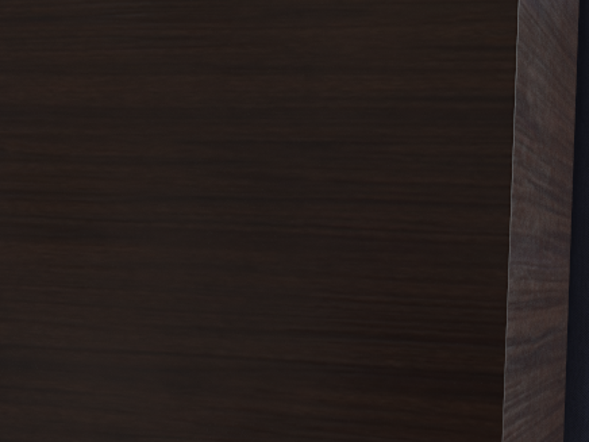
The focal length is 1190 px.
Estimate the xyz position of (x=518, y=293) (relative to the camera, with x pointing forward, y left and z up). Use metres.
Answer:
(1.23, -0.23, -0.08)

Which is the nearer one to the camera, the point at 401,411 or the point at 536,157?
the point at 401,411

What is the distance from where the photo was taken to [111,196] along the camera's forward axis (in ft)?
4.39

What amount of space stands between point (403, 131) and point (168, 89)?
0.89 feet

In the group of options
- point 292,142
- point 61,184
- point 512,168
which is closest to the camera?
point 512,168

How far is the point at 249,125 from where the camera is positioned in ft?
4.21

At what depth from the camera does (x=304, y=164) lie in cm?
126

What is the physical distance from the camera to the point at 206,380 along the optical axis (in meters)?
1.29

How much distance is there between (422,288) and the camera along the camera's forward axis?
3.96 feet

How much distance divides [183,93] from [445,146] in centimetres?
30

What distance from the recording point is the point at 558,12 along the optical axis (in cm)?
144

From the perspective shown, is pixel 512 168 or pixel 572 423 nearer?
pixel 512 168

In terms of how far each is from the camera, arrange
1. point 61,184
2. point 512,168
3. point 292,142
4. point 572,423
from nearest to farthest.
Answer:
point 512,168 < point 292,142 < point 61,184 < point 572,423

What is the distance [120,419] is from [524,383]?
441mm

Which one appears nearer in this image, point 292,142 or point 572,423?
point 292,142

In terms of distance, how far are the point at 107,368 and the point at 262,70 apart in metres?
0.37

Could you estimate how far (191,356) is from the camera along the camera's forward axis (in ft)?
4.25

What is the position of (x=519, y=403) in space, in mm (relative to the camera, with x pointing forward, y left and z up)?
(1258, -240, -195)

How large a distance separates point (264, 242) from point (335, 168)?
111mm

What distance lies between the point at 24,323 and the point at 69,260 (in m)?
0.09

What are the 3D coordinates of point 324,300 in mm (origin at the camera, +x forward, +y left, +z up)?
(1244, -32, -83)

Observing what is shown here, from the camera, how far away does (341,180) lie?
1.24 metres

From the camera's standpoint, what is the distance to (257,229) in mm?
1273
